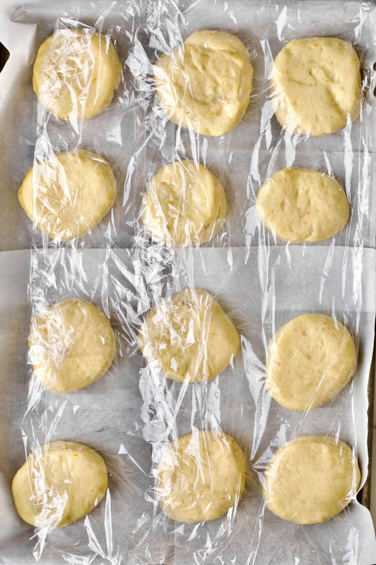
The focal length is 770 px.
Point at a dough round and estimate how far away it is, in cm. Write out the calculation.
Location: (206, 82)
Endpoints: (191, 129), (221, 31)
Size in the image = sqrt((221 - 191)^2 + (129 - 31)^2) = 102 px
Actual size: about 8.6 cm
Distance = focal length * actual size / size in the image = 770 * 8.6 / 102 = 64.9 cm
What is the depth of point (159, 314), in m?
0.64
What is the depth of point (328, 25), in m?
0.66
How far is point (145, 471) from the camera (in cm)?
64.4
